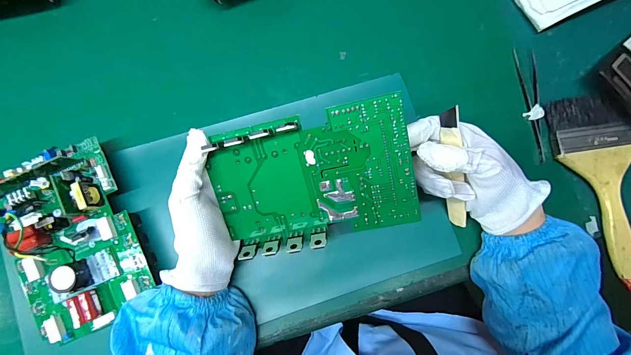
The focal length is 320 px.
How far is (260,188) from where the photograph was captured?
295mm

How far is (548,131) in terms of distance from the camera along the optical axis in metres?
0.355

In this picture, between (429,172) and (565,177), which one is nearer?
(429,172)

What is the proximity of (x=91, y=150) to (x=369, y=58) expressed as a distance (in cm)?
31.5

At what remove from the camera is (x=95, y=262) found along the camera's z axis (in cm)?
30.9

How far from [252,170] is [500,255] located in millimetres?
255

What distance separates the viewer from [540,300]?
29.9 centimetres

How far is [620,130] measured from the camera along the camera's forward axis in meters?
0.349

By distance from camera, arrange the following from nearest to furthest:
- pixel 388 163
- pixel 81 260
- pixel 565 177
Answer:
pixel 388 163
pixel 81 260
pixel 565 177

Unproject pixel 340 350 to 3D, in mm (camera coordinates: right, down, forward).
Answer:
(30, 206, 379)

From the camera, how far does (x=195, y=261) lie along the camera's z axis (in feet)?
0.885

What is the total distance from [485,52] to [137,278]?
17.74 inches

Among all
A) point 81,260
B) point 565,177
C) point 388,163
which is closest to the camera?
point 388,163

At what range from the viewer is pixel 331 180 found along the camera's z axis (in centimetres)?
28.5

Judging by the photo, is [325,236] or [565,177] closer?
[325,236]

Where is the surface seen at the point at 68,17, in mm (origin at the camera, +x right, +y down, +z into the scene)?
(-292, -189, 378)

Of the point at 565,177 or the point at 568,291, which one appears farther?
the point at 565,177

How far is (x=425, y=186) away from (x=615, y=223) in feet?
0.736

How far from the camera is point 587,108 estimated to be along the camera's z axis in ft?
1.156

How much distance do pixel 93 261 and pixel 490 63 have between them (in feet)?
1.552

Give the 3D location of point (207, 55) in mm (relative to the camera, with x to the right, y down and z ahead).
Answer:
(-126, -142, 372)

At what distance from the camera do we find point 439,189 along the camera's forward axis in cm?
28.8

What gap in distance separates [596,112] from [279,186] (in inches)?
14.09
